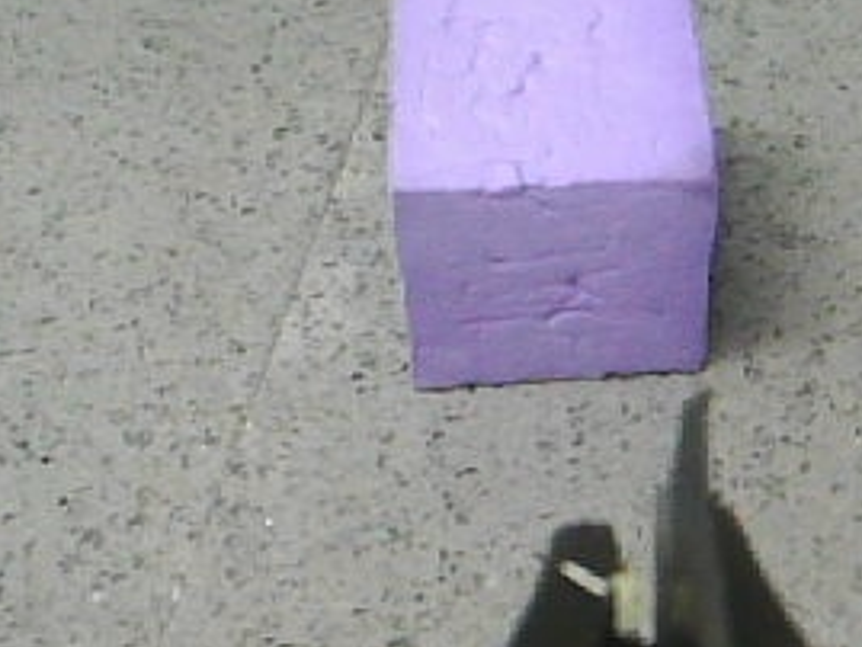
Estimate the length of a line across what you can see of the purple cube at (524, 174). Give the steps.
Physical size ≈ 5.7 cm
Opposite edges: (392, 178), (716, 170)
Size in the image = √((716 - 392)² + (178 - 170)²) = 324 px
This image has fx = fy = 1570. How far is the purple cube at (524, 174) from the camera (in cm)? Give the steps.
Depth = focal length · physical size / size in the image = 1570 · 5.7 / 324 = 27.6 cm
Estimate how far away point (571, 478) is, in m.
0.30
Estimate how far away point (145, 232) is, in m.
0.34
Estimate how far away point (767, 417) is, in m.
0.31
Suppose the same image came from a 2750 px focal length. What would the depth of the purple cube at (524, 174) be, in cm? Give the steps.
Depth = focal length · physical size / size in the image = 2750 · 5.7 / 324 = 48.4 cm
